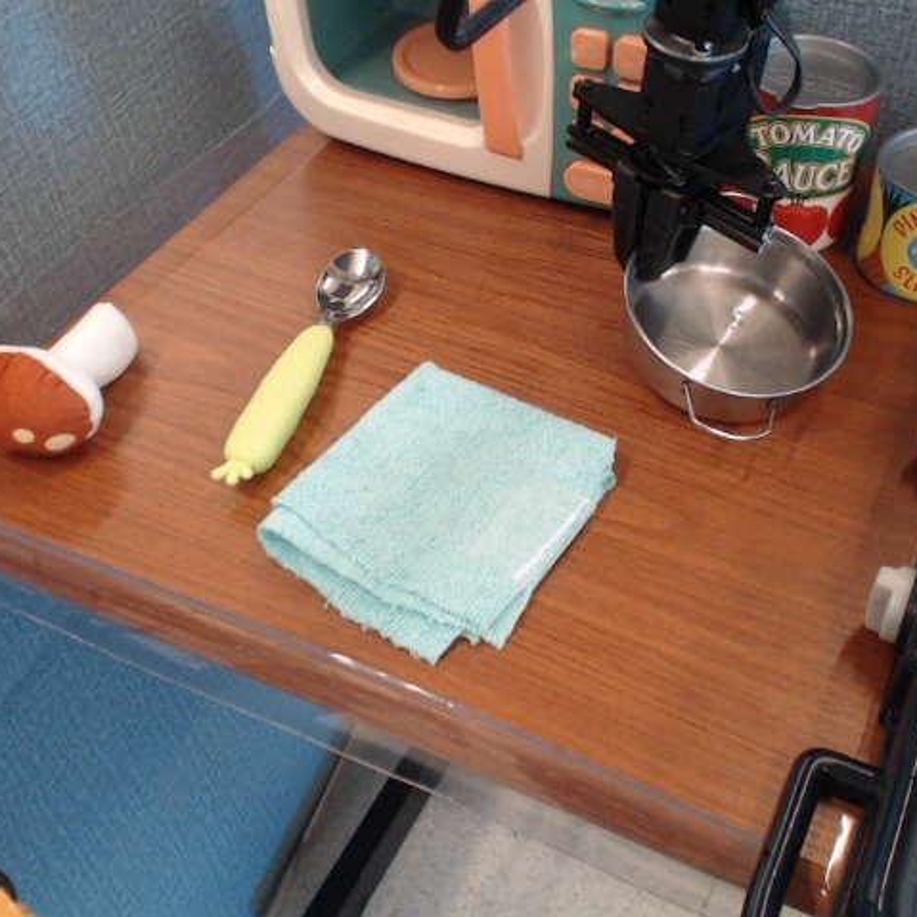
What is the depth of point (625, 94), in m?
0.48
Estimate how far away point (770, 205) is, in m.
0.45
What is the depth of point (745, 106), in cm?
46.6
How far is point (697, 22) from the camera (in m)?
0.42
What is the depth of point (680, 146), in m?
0.45
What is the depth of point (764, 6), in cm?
41.8
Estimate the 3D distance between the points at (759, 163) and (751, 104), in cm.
3.0
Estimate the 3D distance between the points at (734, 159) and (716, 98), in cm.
2.6
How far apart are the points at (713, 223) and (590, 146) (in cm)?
6.5
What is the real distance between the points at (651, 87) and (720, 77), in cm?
2.7
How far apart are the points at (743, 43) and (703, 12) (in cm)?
2.3
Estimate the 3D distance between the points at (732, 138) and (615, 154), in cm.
5.0
